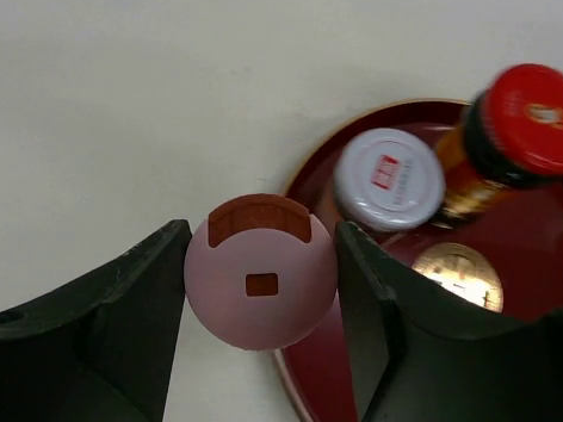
How wide is the pink shaker seen at 259,262, so I know how far to open the claw?
1. 45 millimeters 2. 75 millimeters
Answer:
1.
distance from camera to the pink shaker seen at 259,262?
1. 48 millimeters 2. 136 millimeters 3. 81 millimeters
Answer:
2.
For the round red tray seen at 560,244 and the white-lidded round jar seen at 387,177, whose distance to the camera is larger?
1. the round red tray 2. the white-lidded round jar
Answer:
1.
Tell me the distance from the viewpoint to the red-capped jar seen at 530,131.
1. 456 millimeters 2. 851 millimeters 3. 245 millimeters
Answer:
3.
